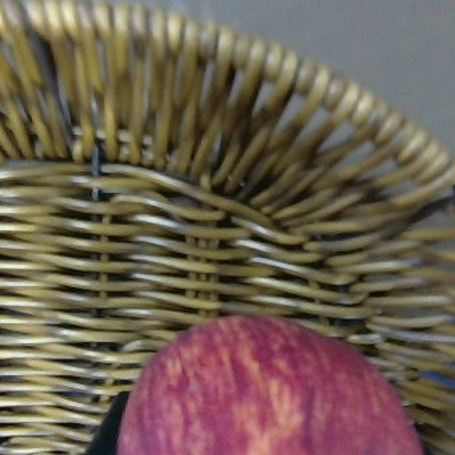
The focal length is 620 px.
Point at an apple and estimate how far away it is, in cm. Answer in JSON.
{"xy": [262, 434], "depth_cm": 10.1}
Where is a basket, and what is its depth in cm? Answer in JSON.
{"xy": [15, 192], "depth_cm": 16.6}
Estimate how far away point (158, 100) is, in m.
0.143
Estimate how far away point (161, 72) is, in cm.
13.3
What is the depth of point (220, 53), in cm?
12.3
